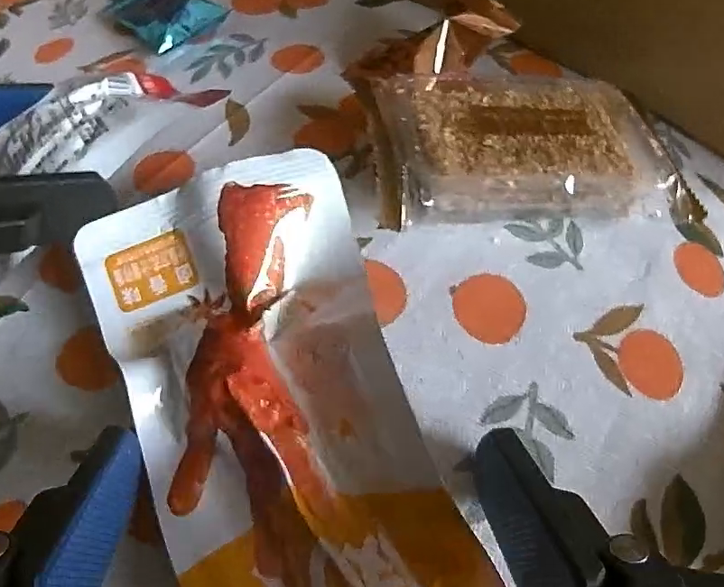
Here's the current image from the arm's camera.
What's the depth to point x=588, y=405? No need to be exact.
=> 13 centimetres
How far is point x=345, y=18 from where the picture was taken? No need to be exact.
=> 22 centimetres
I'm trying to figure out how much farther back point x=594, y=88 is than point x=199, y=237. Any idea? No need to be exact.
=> 4 centimetres
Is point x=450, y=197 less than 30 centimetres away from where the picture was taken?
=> Yep
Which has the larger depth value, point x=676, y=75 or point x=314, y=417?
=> Point x=676, y=75
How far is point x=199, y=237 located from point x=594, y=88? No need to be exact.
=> 13 centimetres
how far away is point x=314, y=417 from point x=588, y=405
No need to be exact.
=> 7 centimetres
